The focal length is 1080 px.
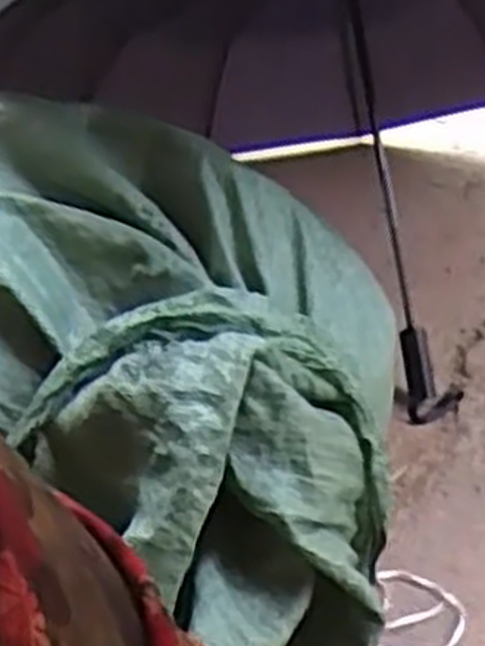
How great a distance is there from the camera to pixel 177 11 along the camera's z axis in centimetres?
163.6

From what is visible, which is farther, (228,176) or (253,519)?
(228,176)

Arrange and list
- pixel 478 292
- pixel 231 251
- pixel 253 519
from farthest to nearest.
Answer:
pixel 478 292
pixel 231 251
pixel 253 519

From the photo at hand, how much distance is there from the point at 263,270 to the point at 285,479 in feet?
0.733

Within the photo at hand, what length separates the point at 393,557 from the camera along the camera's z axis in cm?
112.0

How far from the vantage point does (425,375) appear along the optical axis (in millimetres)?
1355

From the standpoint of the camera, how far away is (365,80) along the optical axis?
1.701 m

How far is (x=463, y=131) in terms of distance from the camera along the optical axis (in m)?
1.925

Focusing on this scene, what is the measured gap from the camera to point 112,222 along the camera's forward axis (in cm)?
97.4

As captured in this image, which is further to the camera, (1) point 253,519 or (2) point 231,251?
(2) point 231,251

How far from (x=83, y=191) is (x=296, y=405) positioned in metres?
0.332

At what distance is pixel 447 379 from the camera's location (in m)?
1.384

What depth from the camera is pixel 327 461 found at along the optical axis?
805 millimetres

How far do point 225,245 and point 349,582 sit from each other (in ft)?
1.043

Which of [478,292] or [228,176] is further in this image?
[478,292]

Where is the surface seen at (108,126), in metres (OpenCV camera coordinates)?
(-0.129, -0.190, 1.077)

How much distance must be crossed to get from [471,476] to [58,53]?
86.4 cm

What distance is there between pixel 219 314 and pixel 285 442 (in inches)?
4.90

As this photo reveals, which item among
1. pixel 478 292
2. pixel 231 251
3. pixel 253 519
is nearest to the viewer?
pixel 253 519

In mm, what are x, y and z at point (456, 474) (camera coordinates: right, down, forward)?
(247, 176, 1230)

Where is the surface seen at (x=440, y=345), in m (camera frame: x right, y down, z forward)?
(0.262, 0.030, 1.419)

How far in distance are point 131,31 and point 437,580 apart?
3.260 ft

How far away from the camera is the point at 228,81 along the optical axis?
69.04 inches
